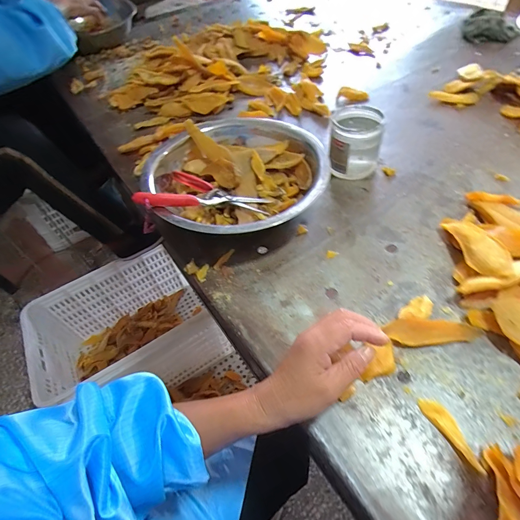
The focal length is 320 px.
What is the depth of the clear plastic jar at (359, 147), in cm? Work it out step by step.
Edges: (356, 104), (356, 180)
True size ≈ 12.7 cm
Size in pixels = 180 − 104 = 76 px
Distance from the camera = focal length × true size ÷ size in pixels = 320 × 12.7 ÷ 76 = 53.5 cm
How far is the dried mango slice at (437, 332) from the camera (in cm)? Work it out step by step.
Edges: (383, 331), (480, 331)
True size ≈ 11.2 cm
Size in pixels = 480 − 383 = 97 px
Distance from the camera = focal length × true size ÷ size in pixels = 320 × 11.2 ÷ 97 = 36.9 cm
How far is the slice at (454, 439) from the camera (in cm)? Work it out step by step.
Edges: (419, 398), (486, 474)
True size ≈ 9.8 cm
Size in pixels = √((486 − 419)² + (474 − 398)²) = 101 px
Distance from the camera = focal length × true size ÷ size in pixels = 320 × 9.8 ÷ 101 = 31.0 cm
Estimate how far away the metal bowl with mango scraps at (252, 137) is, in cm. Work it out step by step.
Edges: (139, 180), (330, 171)
True size ≈ 30.2 cm
Size in pixels = √((330 − 139)² + (180 − 171)²) = 191 px
Distance from the camera = focal length × true size ÷ size in pixels = 320 × 30.2 ÷ 191 = 50.6 cm
